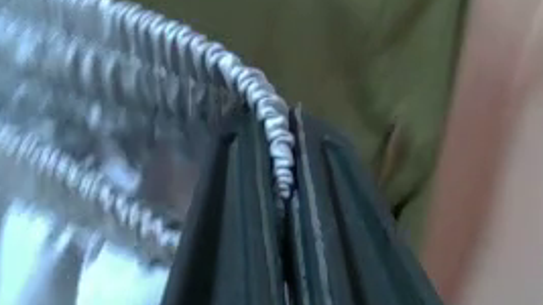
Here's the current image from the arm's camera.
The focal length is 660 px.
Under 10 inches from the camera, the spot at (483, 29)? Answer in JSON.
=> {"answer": false}
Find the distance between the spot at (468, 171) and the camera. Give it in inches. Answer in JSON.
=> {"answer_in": 25.9}
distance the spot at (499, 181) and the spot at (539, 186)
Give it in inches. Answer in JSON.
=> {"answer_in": 1.4}
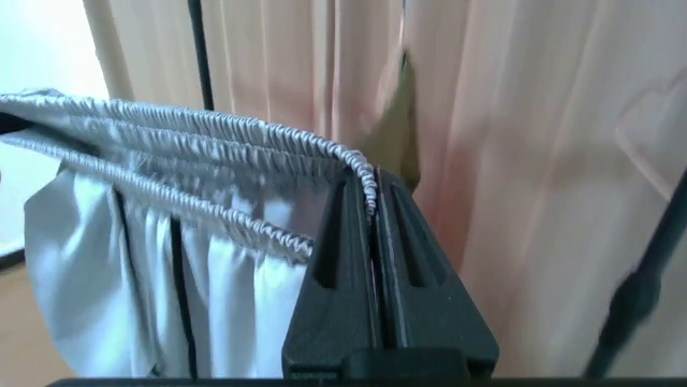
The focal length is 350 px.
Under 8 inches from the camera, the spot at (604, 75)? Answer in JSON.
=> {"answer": false}
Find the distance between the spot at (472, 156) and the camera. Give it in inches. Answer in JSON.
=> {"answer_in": 23.7}
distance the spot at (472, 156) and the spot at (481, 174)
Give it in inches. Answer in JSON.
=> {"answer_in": 1.4}
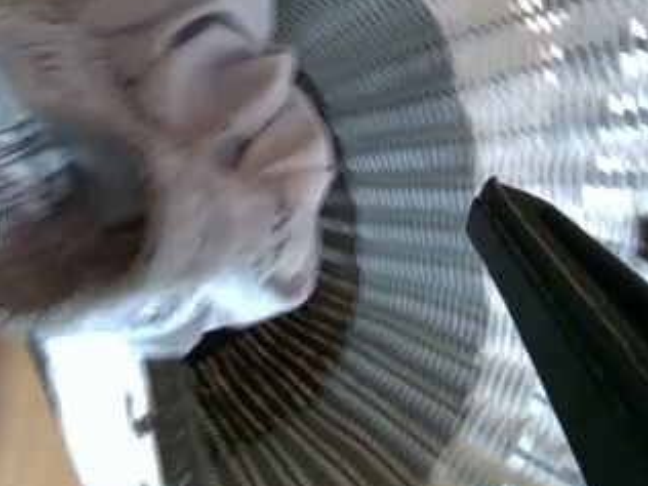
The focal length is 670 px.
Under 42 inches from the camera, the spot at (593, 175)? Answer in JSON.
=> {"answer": true}
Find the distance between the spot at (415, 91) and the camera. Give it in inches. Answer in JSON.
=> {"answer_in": 20.5}
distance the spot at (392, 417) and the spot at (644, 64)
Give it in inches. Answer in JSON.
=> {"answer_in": 13.4}
